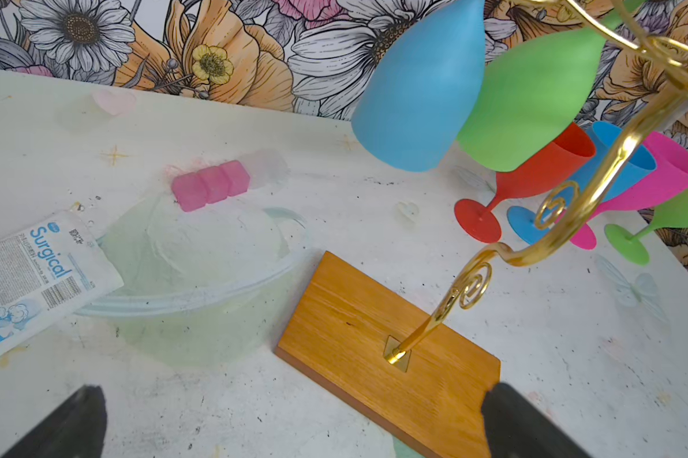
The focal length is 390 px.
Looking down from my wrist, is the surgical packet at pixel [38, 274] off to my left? Yes
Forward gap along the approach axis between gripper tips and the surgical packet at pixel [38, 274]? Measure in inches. Looks like 8.4 inches.
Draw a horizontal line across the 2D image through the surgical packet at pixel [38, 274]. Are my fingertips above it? No.
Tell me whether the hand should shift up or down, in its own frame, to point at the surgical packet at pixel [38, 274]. Shift down.
